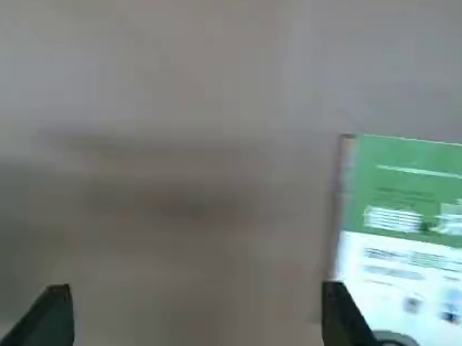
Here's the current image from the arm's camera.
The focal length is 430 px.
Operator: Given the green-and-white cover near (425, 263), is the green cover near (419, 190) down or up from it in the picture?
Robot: up
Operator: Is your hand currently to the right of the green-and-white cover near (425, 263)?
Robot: No.
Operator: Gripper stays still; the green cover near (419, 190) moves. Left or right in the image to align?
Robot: left
